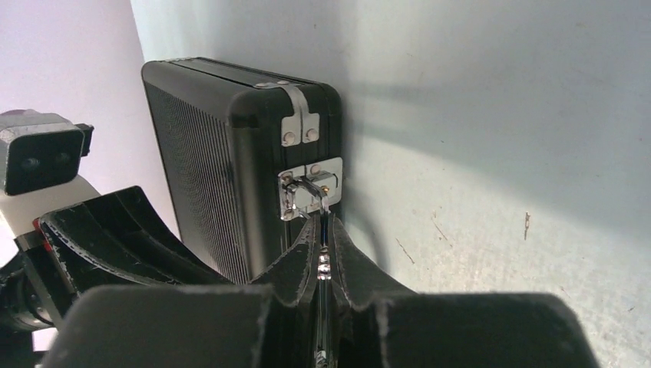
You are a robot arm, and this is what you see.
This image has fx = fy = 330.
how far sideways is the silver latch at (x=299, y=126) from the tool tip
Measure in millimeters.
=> Left by 12 mm.
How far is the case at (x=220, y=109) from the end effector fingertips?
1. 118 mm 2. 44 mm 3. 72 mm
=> 3. 72 mm
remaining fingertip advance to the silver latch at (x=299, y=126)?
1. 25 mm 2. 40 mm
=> 2. 40 mm
